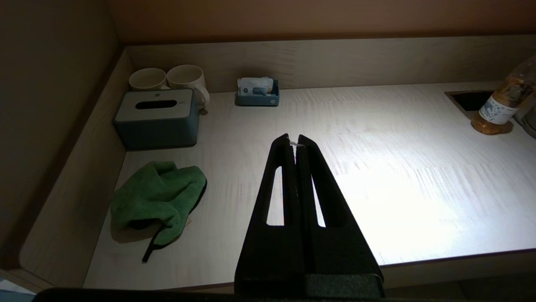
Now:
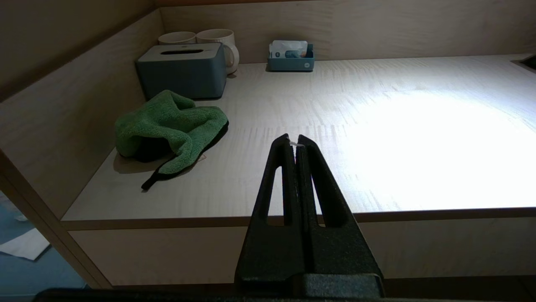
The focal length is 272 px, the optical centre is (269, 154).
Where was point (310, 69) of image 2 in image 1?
[276, 104]
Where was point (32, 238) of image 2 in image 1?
hidden
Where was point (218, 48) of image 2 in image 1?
[190, 99]
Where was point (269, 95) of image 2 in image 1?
[240, 140]
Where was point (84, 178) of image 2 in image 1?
[89, 253]
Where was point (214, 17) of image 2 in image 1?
[183, 55]
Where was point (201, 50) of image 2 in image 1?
[174, 102]
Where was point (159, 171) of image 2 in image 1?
[154, 242]
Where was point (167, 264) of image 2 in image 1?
out of view
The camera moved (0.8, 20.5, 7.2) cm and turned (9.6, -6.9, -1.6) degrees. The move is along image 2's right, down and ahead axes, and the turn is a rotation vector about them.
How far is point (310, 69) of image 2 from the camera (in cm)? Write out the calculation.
Match in image 1: (276, 104)
Lens distortion: small
Without the rotation = (276, 104) rotated by (-9.6, 6.9, 1.6) degrees = (309, 151)
Disparity in y = 151 - 69 = 82 px
Pixels from centre = 151 - 154 = -3 px
Depth = (focal length · move down - pixels from centre · move ahead) / disparity = (272 · 20.5 - (-3) · 7.2) / 82 = (5576 - (-21.6)) / 82 = 5597.6 / 82 = 68.3 cm
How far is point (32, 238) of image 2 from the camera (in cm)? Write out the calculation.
Match in image 1: hidden, so can't triangulate
Depth ≈ 59.8 cm
